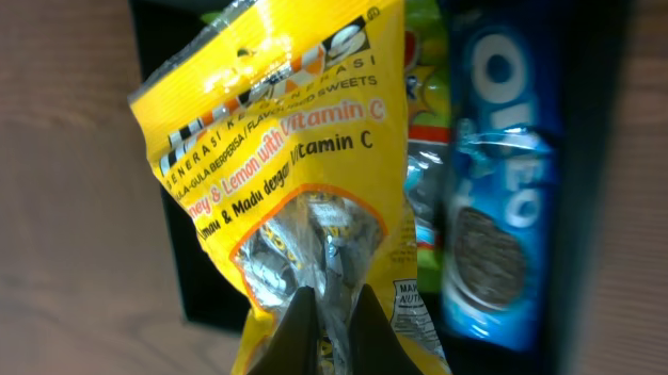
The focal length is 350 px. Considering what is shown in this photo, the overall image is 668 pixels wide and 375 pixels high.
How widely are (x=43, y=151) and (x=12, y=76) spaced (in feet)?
0.242

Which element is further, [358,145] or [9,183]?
[9,183]

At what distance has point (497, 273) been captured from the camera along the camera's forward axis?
0.153m

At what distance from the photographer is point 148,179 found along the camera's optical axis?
11.43 inches

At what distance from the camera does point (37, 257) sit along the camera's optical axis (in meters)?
0.389

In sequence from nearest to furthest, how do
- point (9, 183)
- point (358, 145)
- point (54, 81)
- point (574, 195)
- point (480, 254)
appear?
point (358, 145)
point (480, 254)
point (574, 195)
point (54, 81)
point (9, 183)

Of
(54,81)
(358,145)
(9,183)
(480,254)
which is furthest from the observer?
(9,183)

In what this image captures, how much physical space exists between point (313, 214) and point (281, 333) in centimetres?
3.2

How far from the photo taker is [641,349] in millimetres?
190

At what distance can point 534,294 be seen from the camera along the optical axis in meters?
0.149

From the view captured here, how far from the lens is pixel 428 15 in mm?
171

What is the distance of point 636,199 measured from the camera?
173mm

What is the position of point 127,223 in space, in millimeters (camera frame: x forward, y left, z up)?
(316, 191, -33)

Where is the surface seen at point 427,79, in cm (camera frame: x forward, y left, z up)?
(17.8, -4.8, 5.5)

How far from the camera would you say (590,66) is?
166 millimetres

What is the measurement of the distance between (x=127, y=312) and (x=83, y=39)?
26.3cm

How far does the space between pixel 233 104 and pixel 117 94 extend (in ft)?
0.740

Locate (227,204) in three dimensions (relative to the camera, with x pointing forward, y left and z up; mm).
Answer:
(106, 33, -5)

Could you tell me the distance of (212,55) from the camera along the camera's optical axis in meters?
0.110

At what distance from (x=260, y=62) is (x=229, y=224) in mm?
51

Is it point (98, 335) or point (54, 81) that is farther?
point (98, 335)

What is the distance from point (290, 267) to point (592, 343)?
0.200 metres

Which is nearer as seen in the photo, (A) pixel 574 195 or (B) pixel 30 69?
(A) pixel 574 195
